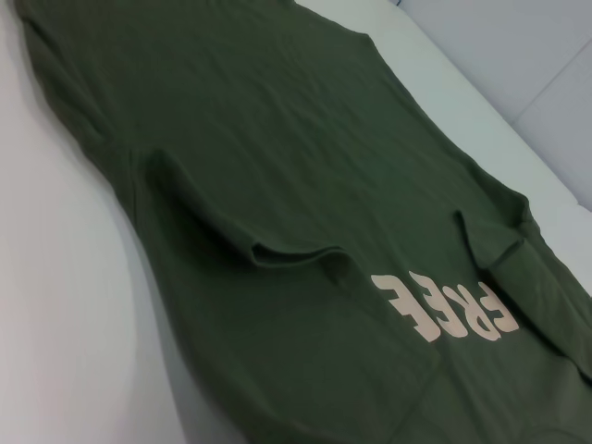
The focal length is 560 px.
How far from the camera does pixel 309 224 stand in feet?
1.214

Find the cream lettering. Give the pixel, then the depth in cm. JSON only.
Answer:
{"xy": [449, 310], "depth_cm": 40.0}

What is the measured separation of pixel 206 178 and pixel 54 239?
0.110 m

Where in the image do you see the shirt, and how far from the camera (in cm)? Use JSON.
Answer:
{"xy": [278, 166], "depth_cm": 40.4}

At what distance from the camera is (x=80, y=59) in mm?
357

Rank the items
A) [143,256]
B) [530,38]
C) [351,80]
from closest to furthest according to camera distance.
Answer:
[143,256] → [351,80] → [530,38]

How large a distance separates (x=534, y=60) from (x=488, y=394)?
81.4 centimetres

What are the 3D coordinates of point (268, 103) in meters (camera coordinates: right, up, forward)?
(-0.018, 0.104, 0.478)

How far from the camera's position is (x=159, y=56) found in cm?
42.3

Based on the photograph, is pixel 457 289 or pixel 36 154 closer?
pixel 36 154

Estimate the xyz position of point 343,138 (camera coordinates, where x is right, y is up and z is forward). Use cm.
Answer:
(4.9, 8.1, 51.8)

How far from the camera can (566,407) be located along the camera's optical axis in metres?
0.394

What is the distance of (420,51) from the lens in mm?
1024

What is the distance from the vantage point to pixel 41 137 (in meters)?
0.287

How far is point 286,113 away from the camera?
0.483 metres

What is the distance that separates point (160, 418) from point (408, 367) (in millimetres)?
160

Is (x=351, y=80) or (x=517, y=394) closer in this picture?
(x=517, y=394)

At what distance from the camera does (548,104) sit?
972 mm

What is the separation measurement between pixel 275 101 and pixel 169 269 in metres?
0.263
